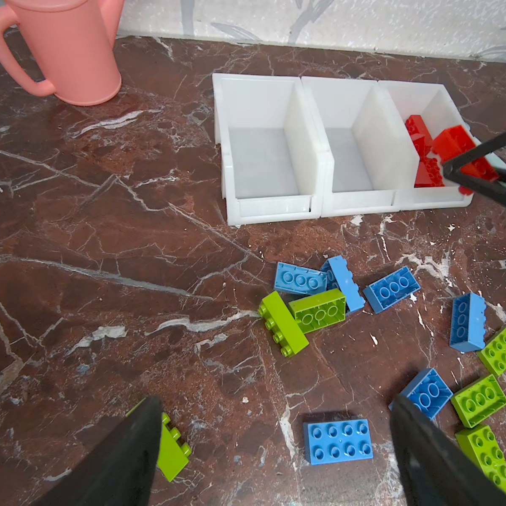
i want the green brick at (480, 399) where the green lego at (281, 324) is. how far left/right, up/down and forward/back in camera terms?
left by 234 millimeters, up by 90 millimeters, back by 31 millimeters
Which direction should the gripper move sideways to line up with the studs-up blue lego at (337, 441)?
right
Avoiding the studs-up blue lego at (337, 441): gripper up or down in frame?
up
